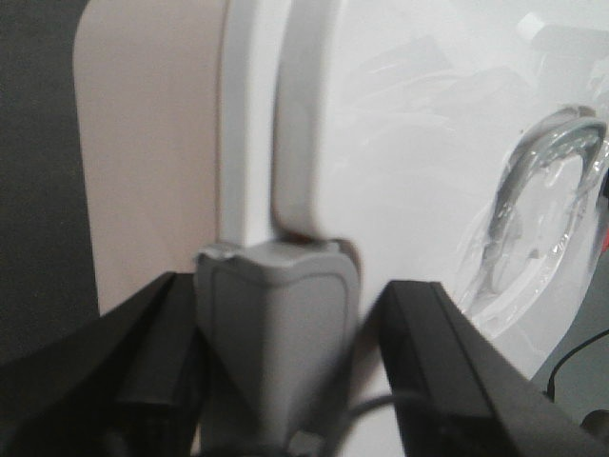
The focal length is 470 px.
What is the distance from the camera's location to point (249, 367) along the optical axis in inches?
3.54

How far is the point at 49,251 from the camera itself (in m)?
0.335

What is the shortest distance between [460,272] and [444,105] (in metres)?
0.068

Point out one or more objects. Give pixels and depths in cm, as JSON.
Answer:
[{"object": "grey latch", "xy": [277, 333], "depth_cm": 8.5}]

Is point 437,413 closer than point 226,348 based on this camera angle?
Yes

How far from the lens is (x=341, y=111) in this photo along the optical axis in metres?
0.088

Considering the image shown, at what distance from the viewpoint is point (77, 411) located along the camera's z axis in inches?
2.53

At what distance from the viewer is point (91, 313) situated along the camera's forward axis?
319 millimetres

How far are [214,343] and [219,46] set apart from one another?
0.056m

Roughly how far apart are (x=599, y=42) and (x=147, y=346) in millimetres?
183

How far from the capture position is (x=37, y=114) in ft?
1.297

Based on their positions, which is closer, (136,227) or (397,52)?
(397,52)

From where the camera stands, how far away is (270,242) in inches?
3.67

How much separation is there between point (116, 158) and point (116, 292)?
48 mm

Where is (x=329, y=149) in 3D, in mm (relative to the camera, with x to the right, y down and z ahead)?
(7, -11, 88)

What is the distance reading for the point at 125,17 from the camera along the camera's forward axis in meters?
0.103

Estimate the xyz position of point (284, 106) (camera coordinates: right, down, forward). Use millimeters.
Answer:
(-2, -18, 85)

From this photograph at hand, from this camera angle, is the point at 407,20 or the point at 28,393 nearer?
the point at 28,393
